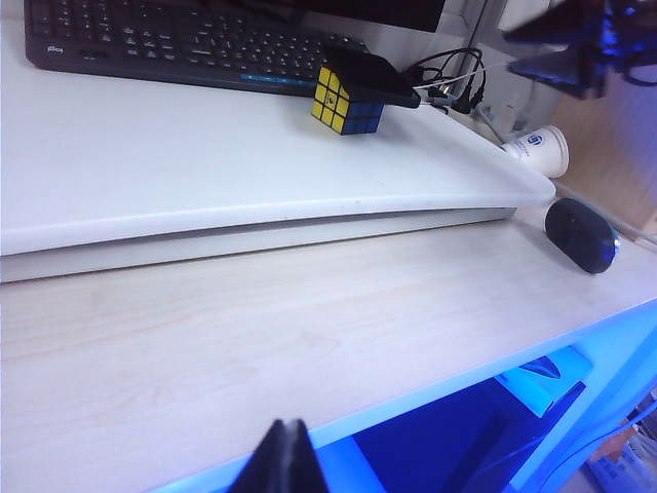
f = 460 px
(1) Estimate the camera's range to the black phone at 372,74. (Unit: millimeters) Roughly is fine.
Solution: 519mm
(2) Distance, pixel 489,291 to the raised white shelf at 204,174 (millimeters)? Roughly is fine.
Solution: 280mm
(3) Pixel 472,24 is less than 400mm from camera, true?
Solution: nope
(4) What's the depth to pixel 532,420 (millimeters)? Roughly is fine.
Solution: 776mm
(5) From the camera, how far is the raised white shelf at 204,174 (millimeters)? Roughly is fine.
Solution: 372mm
(6) Determine whether pixel 632,452 is positioned farther from the camera than pixel 391,251.
Solution: yep
